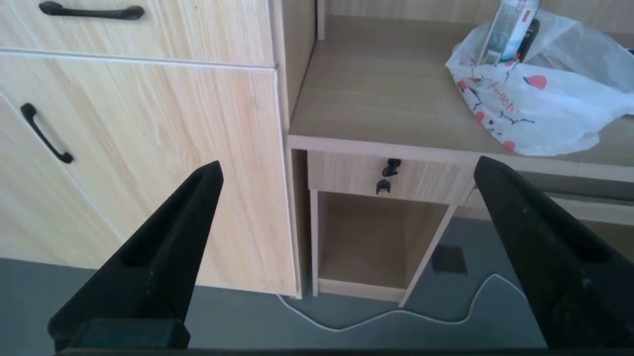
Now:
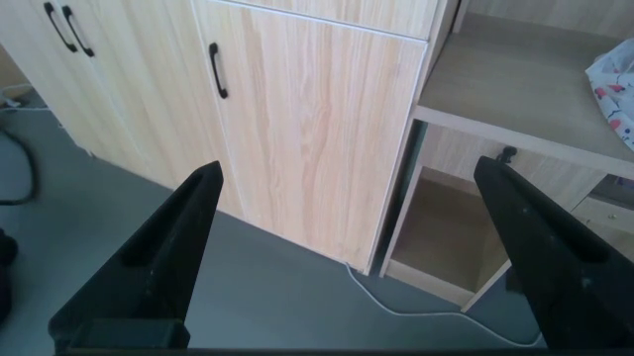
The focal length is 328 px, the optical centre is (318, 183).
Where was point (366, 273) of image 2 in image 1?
[299, 297]
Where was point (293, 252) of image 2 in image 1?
[218, 297]
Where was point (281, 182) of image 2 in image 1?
hidden
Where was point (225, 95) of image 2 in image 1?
[69, 159]
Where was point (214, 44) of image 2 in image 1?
[28, 105]
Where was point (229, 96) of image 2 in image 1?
[75, 159]
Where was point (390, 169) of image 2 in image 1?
[285, 201]
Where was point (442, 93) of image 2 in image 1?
[314, 114]
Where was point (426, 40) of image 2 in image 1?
[273, 67]
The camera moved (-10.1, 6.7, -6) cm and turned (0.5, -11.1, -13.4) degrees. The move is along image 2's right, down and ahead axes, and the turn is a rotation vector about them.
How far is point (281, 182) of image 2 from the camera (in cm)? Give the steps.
Match in image 1: hidden, so can't triangulate
Depth by eye ~ 86.4 cm
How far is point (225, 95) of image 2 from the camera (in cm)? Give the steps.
Match in image 1: (69, 159)
Lens distortion: small
With the camera's turn undone = (69, 159) rotated by (-0.5, 11.1, 13.4) degrees = (167, 121)
Parallax in x = 167 - 225 = -58 px
Pixels from centre = 167 - 318 = -151 px
Depth = (focal length * move right - pixels from centre * move ahead) / parallax = (328 * (-10.1) - (-151) * (-6)) / (-58) = (-3312.8 - 906) / (-58) = -4218.8 / (-58) = 72.7 cm
